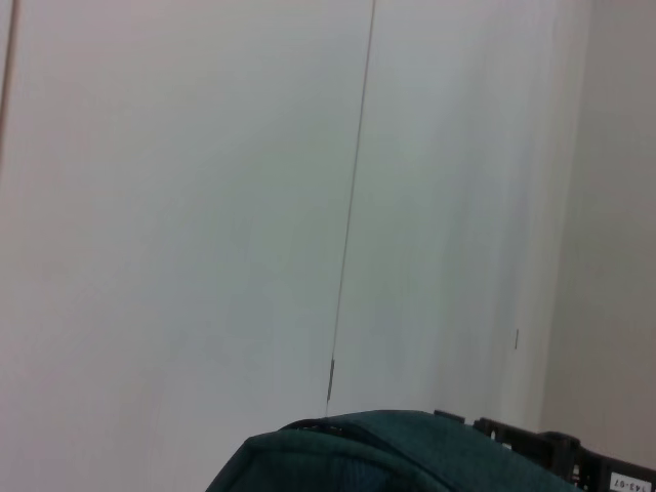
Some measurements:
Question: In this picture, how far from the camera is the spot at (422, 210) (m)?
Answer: 0.813 m

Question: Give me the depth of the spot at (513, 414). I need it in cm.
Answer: 131.0 cm

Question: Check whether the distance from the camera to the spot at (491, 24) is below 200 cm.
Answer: yes

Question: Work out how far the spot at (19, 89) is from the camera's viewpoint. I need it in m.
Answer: 0.330 m

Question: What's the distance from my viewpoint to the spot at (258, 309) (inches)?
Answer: 21.0 in

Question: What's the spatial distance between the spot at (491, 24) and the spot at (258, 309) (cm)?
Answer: 66.0 cm

